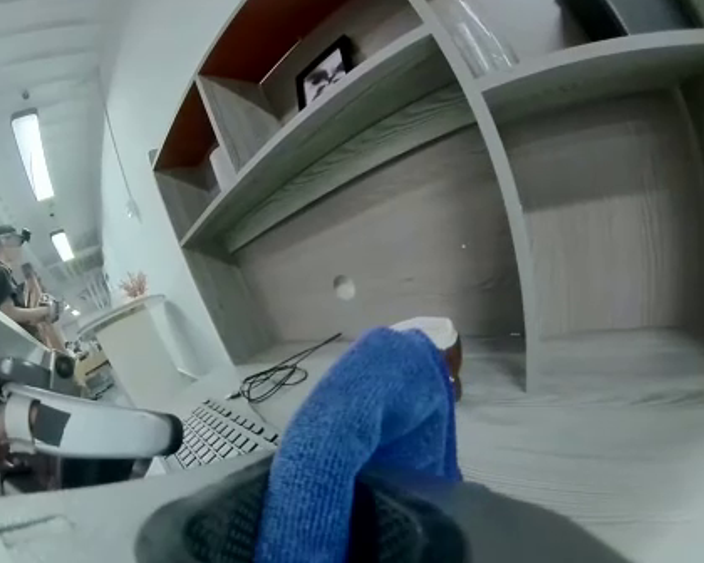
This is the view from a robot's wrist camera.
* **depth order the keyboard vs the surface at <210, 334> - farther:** surface at <210, 334>
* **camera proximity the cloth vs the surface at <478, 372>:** cloth
